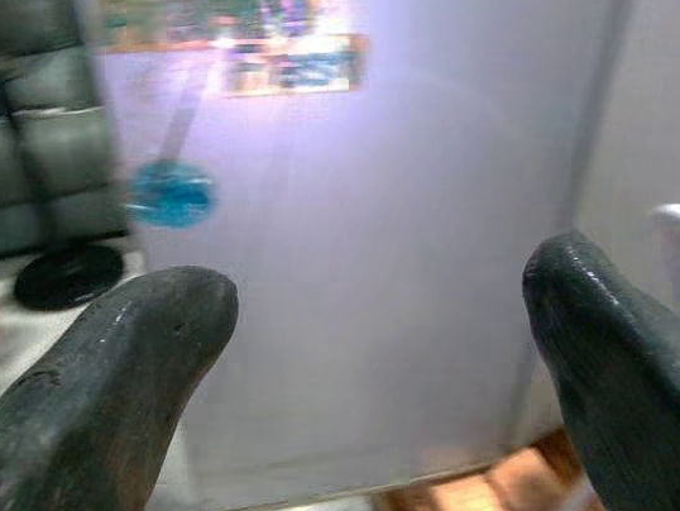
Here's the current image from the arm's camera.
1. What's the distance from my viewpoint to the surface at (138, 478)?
6.9 centimeters.
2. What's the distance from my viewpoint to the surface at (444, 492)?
82.6 centimeters.
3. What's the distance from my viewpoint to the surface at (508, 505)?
81.4 centimeters.
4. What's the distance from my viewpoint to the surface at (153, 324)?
7.3 centimeters.
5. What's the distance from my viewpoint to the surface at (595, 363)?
7.6 centimeters.
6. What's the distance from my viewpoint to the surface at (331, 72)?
41.0 centimeters.
